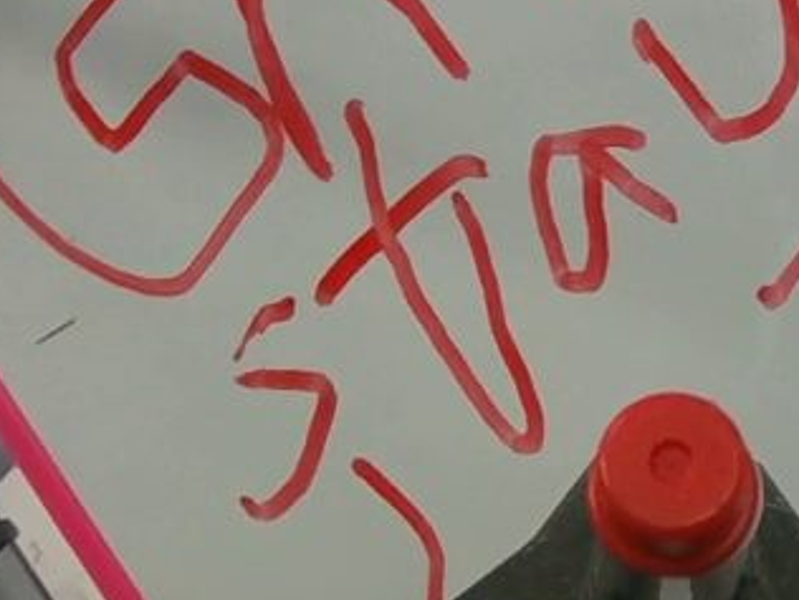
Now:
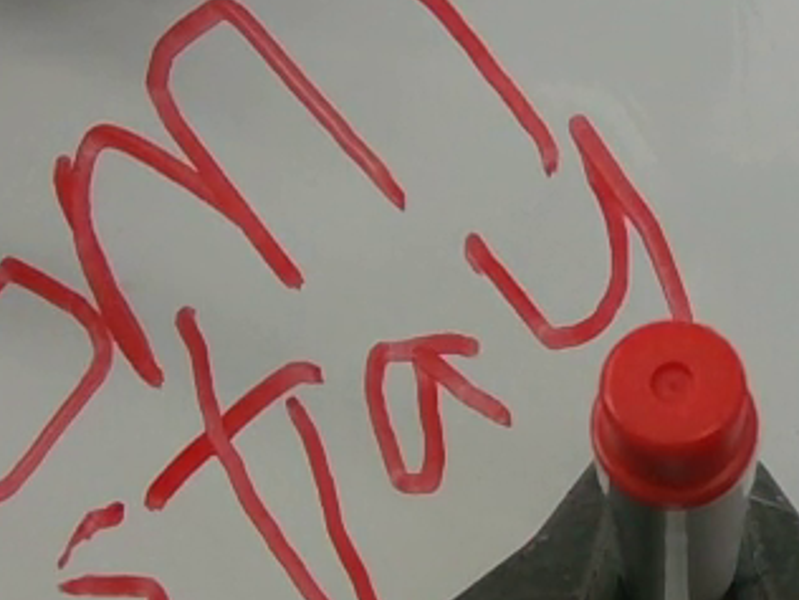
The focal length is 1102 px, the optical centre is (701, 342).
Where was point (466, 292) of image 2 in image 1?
[633, 82]
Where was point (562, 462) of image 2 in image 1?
[729, 264]
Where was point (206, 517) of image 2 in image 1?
[373, 314]
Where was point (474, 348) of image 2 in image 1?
[640, 140]
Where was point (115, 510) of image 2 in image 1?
[286, 304]
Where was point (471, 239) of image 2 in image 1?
[639, 25]
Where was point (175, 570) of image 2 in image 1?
[344, 366]
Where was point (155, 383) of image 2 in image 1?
[325, 177]
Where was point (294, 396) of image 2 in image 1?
[459, 190]
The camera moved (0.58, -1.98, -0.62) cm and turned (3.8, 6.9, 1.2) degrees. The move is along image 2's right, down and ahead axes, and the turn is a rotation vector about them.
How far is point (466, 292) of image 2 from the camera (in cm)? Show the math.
In image 1: (633, 82)
Lens distortion: small
Without the rotation = (633, 82) rotated by (-3.8, -6.9, -1.2) degrees = (495, 158)
Disparity in y = 158 - 292 = -134 px
Pixels from centre = 158 - 342 = -184 px
Depth = (focal length * move down - pixels from centre * move ahead) / disparity = (1102 * (-1.98) - (-184) * (-0.62)) / (-134) = (-2181.96 - 114.08) / (-134) = -2296.04 / (-134) = 17.1 cm
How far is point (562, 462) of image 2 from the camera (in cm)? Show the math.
In image 1: (729, 264)
Lens distortion: small
Without the rotation = (729, 264) rotated by (-3.8, -6.9, -1.2) degrees = (595, 338)
Disparity in y = 338 - 462 = -124 px
Pixels from centre = 338 - 342 = -4 px
Depth = (focal length * move down - pixels from centre * move ahead) / disparity = (1102 * (-1.98) - (-4) * (-0.62)) / (-124) = (-2181.96 - 2.48) / (-124) = -2184.44 / (-124) = 17.6 cm
